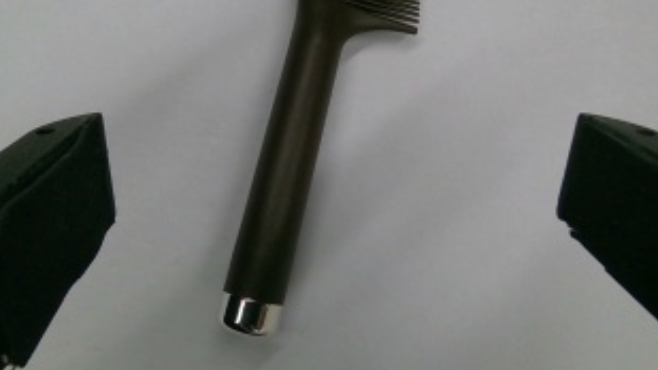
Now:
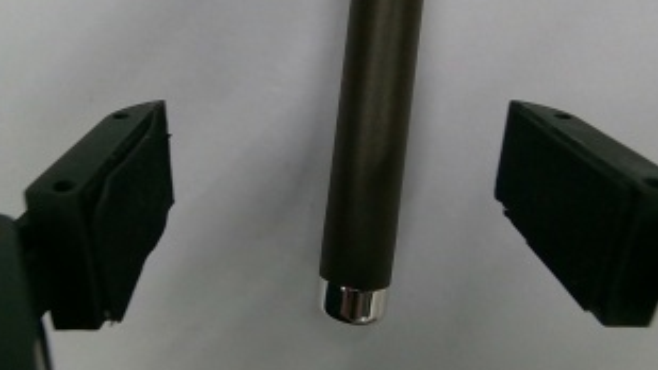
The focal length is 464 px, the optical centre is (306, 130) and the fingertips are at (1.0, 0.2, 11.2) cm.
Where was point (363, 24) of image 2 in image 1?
[286, 93]
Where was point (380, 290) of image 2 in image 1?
[276, 306]
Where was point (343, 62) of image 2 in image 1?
[269, 121]
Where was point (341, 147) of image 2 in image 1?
[258, 181]
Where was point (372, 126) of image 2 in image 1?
[285, 166]
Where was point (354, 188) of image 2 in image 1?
[263, 214]
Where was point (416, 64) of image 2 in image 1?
[323, 128]
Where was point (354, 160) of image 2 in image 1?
[267, 191]
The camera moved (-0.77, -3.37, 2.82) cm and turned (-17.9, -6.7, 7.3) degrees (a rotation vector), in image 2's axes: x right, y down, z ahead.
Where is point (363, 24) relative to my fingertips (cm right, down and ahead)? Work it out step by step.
Match in image 1: (286, 93)
Lens distortion: small
Without the rotation = (286, 93) rotated by (17.9, 6.7, -7.3) degrees = (326, -62)
Disparity in y = -62 − 24 = -86 px
Pixels from centre = -62 − 130 = -192 px
Depth = (focal length × move down − pixels from centre × move ahead) ÷ disparity = (464 × (-3.37) − (-192) × 2.82) ÷ (-86) = (-1563.68 − (-541.44)) ÷ (-86) = -1022.24 ÷ (-86) = 11.9 cm
Right of the camera = (x − centre x) × depth ÷ focal length = (363 − 306) × 11.9 ÷ 464 = 1.5 cm
Down from the camera = (y − centre y) × depth ÷ focal length = (24 − 130) × 11.9 ÷ 464 = -2.7 cm
From the fingertips = (right, down, depth) − fingertips = (1.5, -2.7, 11.9) − (1.0, 0.2, 11.2) = (0.5, -2.9, 0.7) cm
Between the fingers? no
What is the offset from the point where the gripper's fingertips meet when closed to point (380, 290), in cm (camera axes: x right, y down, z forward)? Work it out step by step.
Match in image 1: (276, 306)
Lens distortion: small
Without the rotation = (276, 306) rotated by (17.9, 6.7, -7.3) degrees = (343, 152)
Disparity in y = 152 − 290 = -138 px
Pixels from centre = 152 − 130 = 22 px
Depth = (focal length × move down − pixels from centre × move ahead) ÷ disparity = (464 × (-3.37) − 22 × 2.82) ÷ (-138) = (-1563.68 − 62.04) ÷ (-138) = -1625.72 ÷ (-138) = 11.8 cm
Right of the camera = (x − centre x) × depth ÷ focal length = (380 − 306) × 11.8 ÷ 464 = 1.9 cm
Down from the camera = (y − centre y) × depth ÷ focal length = (290 − 130) × 11.8 ÷ 464 = 4.1 cm
From the fingertips = (right, down, depth) − fingertips = (1.9, 4.1, 11.8) − (1.0, 0.2, 11.2) = (0.9, 3.9, 0.6) cm
Between the fingers? no
